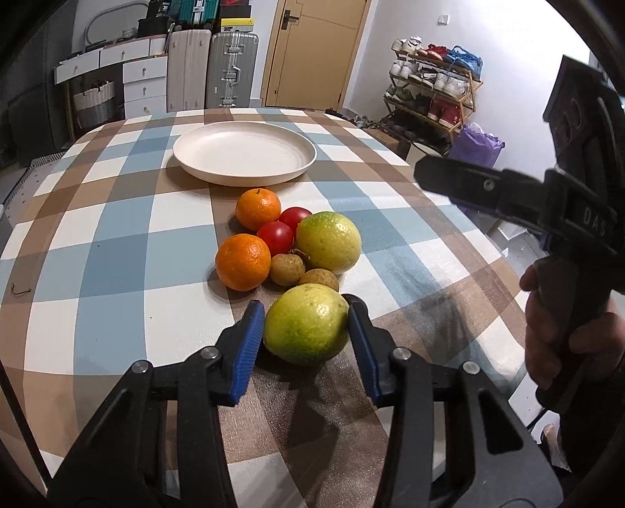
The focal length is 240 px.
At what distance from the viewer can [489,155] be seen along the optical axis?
1139 mm

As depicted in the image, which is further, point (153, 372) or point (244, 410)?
point (244, 410)

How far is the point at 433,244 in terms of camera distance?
30.9 centimetres

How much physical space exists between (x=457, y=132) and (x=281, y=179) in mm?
1796

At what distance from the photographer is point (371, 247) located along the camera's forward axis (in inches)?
10.85

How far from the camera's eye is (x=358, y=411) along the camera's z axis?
0.466ft

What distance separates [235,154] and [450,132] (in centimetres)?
170.1

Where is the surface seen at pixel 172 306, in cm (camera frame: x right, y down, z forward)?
(-11.1, 5.1, 17.3)

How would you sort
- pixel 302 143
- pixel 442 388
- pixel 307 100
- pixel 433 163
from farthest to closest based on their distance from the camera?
pixel 307 100
pixel 302 143
pixel 433 163
pixel 442 388

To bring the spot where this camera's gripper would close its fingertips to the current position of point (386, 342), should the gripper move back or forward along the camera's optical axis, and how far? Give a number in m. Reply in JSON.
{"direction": "back", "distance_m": 0.045}

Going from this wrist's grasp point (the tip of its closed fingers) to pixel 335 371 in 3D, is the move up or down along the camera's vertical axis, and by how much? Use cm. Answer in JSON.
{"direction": "down", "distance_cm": 6.1}

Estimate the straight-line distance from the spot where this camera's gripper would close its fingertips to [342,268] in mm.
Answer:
80

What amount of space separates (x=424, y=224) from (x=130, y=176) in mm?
463

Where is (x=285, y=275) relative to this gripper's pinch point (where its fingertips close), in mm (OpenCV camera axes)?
(-17, -10, 65)

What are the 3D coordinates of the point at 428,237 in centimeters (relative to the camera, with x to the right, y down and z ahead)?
(17.9, -1.1, 32.0)

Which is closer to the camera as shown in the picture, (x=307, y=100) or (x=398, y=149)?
(x=398, y=149)

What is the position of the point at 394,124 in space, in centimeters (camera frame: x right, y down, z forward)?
(81.5, -110.6, 190.9)

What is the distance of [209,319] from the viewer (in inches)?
6.88

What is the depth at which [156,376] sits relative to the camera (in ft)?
0.207

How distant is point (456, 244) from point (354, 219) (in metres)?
0.177

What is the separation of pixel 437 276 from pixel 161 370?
0.951 feet

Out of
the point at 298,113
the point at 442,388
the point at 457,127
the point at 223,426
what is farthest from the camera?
the point at 457,127

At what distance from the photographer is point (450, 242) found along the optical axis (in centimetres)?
32.3

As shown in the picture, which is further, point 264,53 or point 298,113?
point 264,53

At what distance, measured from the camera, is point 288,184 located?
0.339 m

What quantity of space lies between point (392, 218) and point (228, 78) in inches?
80.59

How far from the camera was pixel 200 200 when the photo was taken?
10.87 inches
